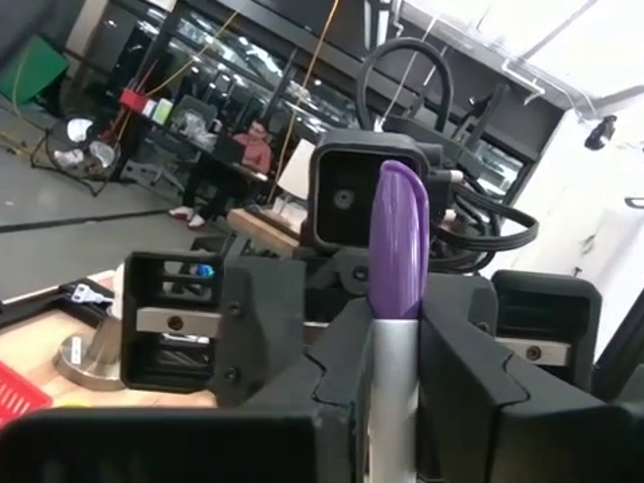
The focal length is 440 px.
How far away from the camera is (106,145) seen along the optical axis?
167.49 inches

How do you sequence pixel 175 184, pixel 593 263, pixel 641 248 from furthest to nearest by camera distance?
pixel 175 184, pixel 593 263, pixel 641 248

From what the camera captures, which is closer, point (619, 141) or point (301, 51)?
point (619, 141)

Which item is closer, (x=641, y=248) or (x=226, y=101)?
(x=641, y=248)

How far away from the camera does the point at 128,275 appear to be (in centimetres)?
18.0

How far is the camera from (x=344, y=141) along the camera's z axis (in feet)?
0.590

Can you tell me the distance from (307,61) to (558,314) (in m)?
4.645

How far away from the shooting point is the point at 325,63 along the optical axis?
4417 mm

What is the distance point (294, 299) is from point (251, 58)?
4.751m

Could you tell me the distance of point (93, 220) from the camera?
3.522 meters

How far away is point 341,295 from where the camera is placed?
7.05 inches

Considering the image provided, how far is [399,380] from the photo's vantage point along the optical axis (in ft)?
0.290

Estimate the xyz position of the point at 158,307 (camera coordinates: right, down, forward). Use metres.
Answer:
(-0.067, 0.027, 0.185)

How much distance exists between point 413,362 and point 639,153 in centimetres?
465.0

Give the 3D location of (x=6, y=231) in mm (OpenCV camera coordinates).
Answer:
(-1880, -59, 2734)

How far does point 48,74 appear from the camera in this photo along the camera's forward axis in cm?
462.4

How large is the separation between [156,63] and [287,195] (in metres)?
3.101
